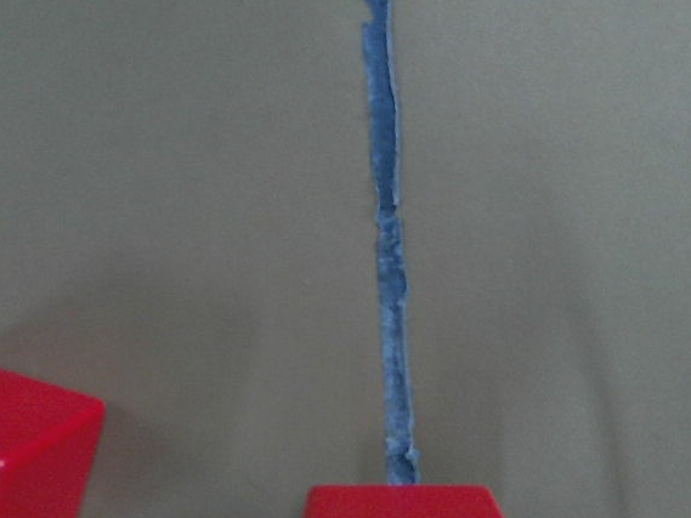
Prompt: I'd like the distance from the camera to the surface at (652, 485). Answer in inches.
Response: 6.6

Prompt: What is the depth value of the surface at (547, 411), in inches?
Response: 6.6

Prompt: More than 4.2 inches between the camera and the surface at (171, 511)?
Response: yes

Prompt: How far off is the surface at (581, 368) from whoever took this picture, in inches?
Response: 6.6

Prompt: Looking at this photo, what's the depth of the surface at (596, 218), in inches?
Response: 6.5

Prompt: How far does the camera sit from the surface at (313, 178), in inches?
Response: 6.6

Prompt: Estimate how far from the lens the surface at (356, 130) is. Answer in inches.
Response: 6.6

